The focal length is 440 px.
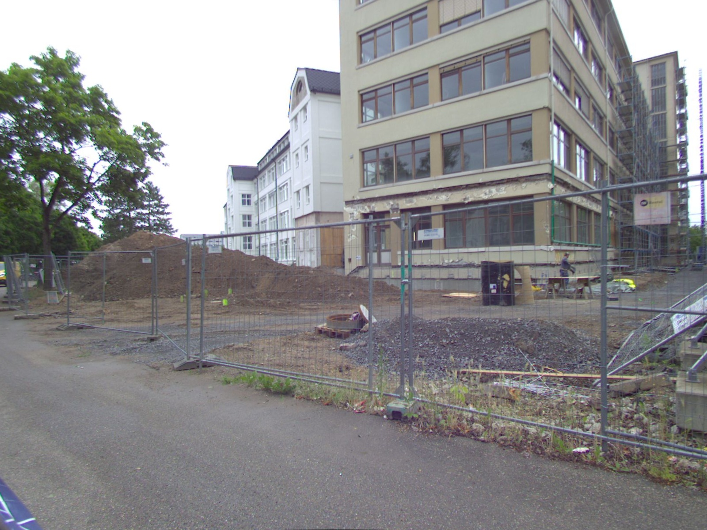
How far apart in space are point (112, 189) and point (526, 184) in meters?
20.2

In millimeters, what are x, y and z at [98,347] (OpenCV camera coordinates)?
(-5330, 1667, 9044)

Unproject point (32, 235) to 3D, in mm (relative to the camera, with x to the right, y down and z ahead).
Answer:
(-44478, -3969, 59623)

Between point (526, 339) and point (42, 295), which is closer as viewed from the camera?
point (526, 339)

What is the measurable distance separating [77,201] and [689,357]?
85.6 ft

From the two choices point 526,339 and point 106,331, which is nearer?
point 526,339

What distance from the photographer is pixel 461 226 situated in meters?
28.9

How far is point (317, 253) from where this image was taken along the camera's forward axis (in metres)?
41.8

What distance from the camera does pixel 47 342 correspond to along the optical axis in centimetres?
950

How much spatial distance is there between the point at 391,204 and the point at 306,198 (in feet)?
57.1

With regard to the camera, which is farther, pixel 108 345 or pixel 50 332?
pixel 50 332

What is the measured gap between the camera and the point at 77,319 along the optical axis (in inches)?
514

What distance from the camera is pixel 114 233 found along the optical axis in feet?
249

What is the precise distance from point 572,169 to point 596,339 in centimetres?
2266

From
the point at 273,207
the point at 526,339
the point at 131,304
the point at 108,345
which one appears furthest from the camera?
the point at 273,207

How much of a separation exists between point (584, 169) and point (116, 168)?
28862 mm

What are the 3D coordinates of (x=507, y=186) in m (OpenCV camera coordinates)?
(8.17, -4.07, 23.68)

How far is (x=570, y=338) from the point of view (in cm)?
694

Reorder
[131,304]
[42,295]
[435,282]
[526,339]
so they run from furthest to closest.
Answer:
[435,282]
[42,295]
[131,304]
[526,339]

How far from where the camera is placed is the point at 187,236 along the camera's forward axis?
262 inches

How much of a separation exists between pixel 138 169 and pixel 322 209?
2016 cm

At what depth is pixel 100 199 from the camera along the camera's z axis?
23379mm

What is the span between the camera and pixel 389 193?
2804cm
